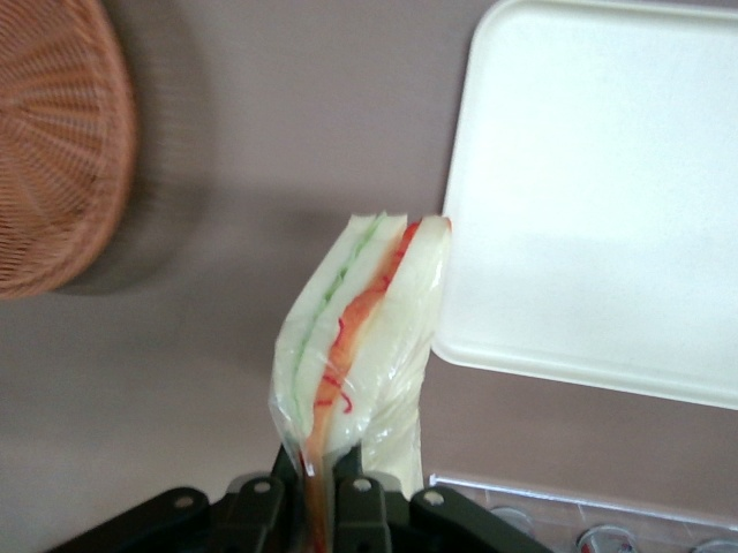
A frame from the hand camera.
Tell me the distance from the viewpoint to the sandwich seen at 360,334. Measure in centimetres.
The camera sees the sandwich seen at 360,334 at a depth of 14.8 centimetres.
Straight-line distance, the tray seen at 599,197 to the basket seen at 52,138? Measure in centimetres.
The actual distance between the tray seen at 599,197 and the basket seen at 52,138 is close to 42.2 centimetres.
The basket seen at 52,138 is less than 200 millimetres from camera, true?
no
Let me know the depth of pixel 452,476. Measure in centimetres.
Pixel 452,476 sits 41.8 centimetres from the camera.
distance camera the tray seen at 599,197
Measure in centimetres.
From where the picture was taken, the tray seen at 599,197 is about 32.7 centimetres away.
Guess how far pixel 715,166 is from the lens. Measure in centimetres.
Measured from the camera, pixel 715,166 is 31.2 centimetres away.
